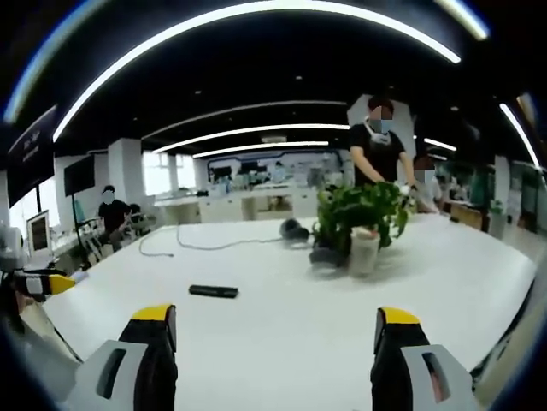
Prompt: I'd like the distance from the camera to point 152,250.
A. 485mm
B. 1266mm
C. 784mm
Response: C

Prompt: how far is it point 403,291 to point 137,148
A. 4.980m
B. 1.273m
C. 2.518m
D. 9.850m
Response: A

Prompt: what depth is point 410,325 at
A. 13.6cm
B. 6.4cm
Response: B

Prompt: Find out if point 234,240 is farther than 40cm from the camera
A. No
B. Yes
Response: B

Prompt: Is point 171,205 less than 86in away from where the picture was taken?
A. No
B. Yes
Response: A

